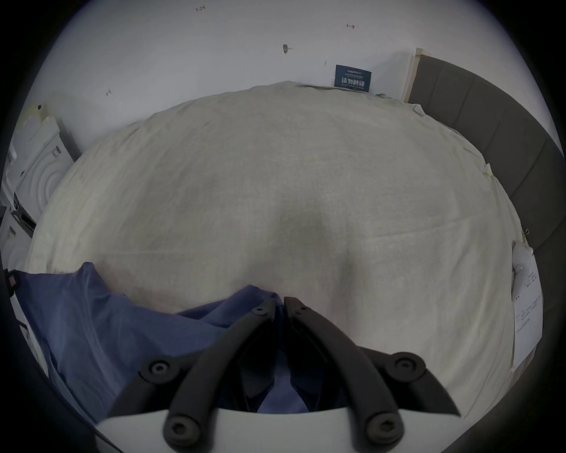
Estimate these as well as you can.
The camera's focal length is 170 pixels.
Operator: Which is closer: the point at (396, 345), the point at (406, 124)?
[A] the point at (396, 345)
[B] the point at (406, 124)
Robot: [A]
Operator: At what distance from the camera does the point at (387, 122) appear?
[A] 0.308 metres
[B] 0.149 metres
Robot: [A]
Operator: If I'm looking through this camera, how far away is the point at (177, 168)?
[A] 0.681 metres
[B] 0.314 metres
[C] 0.463 metres
[D] 0.214 metres
Robot: [D]
